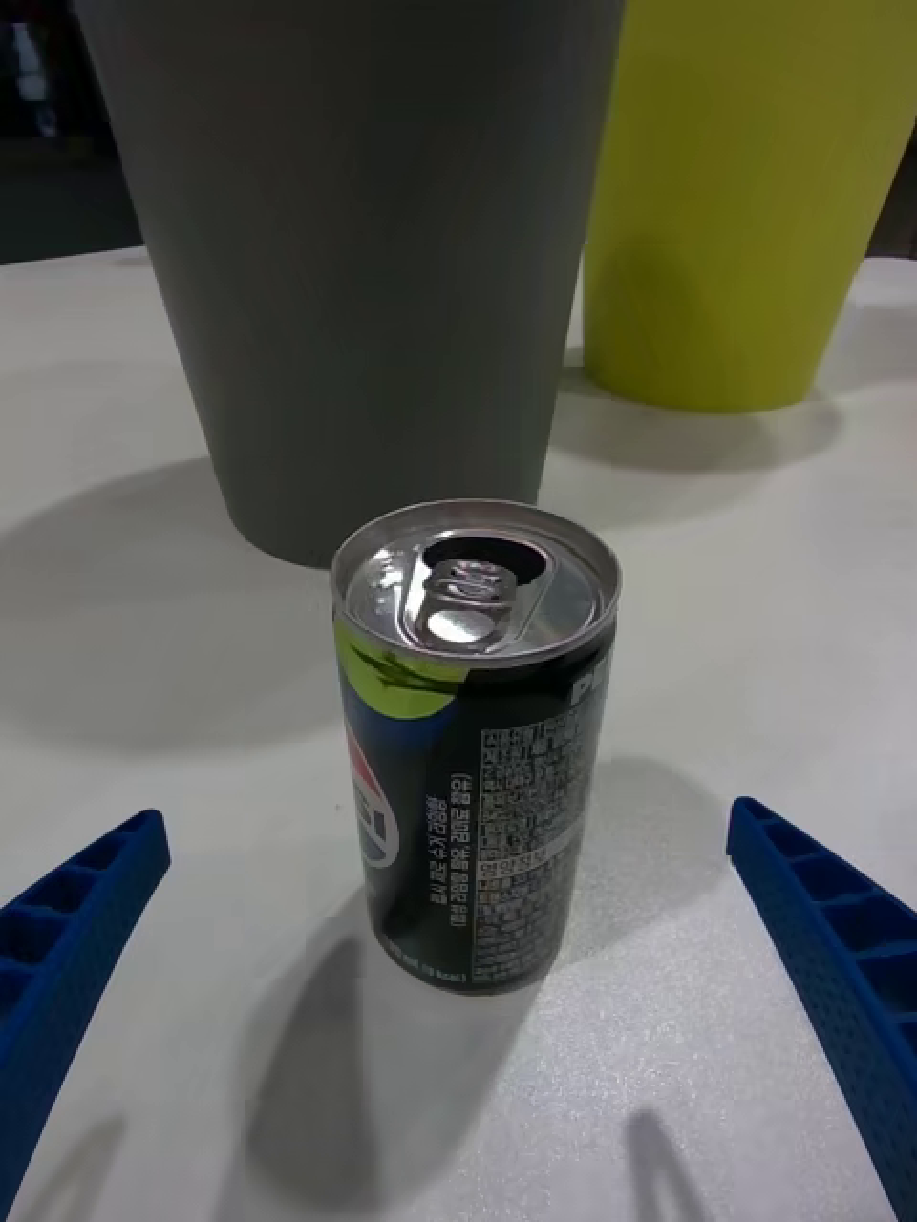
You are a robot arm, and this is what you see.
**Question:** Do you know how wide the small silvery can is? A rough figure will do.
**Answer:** 49mm

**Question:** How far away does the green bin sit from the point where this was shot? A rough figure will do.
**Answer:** 388mm

